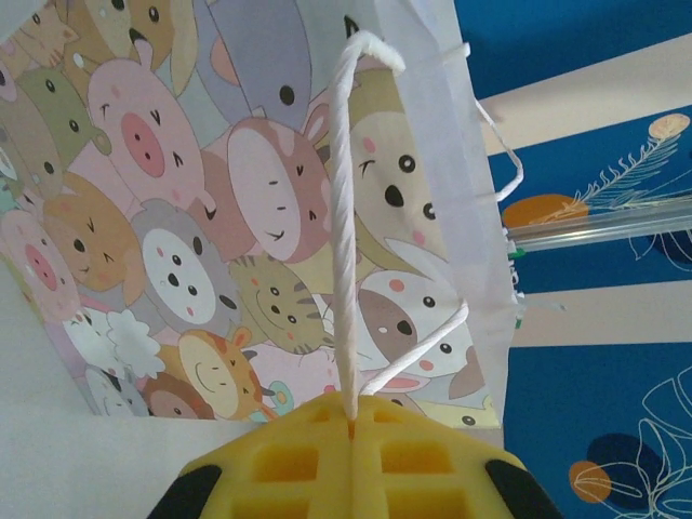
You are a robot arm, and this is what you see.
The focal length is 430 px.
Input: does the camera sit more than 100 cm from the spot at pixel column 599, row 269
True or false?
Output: False.
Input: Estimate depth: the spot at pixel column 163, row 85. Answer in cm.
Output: ~14.2 cm.
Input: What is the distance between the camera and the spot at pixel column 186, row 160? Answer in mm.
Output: ~155 mm.
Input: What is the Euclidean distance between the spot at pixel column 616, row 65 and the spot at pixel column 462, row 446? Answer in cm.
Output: ~64.0 cm.
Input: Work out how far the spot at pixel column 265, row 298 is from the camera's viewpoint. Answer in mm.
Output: ~176 mm.
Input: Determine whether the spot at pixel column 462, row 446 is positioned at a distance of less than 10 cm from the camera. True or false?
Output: True.
